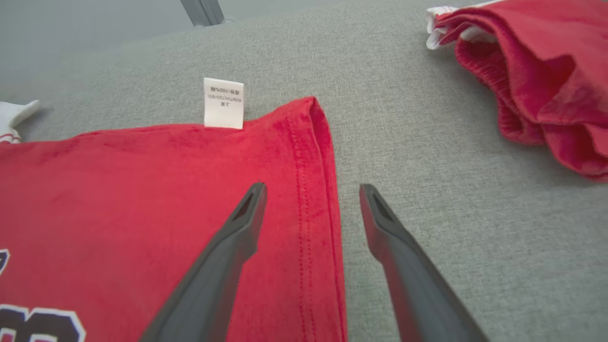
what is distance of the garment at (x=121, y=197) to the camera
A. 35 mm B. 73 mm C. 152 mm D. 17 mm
C. 152 mm

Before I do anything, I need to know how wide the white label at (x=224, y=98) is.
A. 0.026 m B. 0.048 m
A. 0.026 m

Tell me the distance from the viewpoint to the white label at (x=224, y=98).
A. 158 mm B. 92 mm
A. 158 mm

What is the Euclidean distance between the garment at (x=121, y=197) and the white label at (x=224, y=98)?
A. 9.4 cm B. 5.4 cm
A. 9.4 cm

